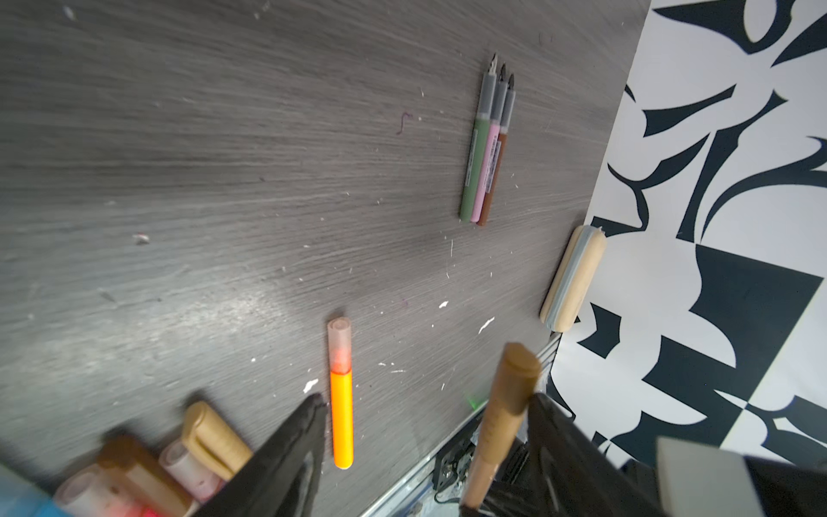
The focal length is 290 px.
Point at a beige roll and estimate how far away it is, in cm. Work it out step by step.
Location: (572, 277)
Edge pixels: (555, 272), (588, 286)
Size in pixels = sqrt((588 - 555)^2 + (286 - 272)^2) = 36 px
Actual size: about 5.7 cm
Depth = focal length * actual size / size in pixels = 290 * 5.7 / 36 = 45.9 cm
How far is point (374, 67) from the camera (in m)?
0.165
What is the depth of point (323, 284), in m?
0.186
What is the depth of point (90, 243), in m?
0.109
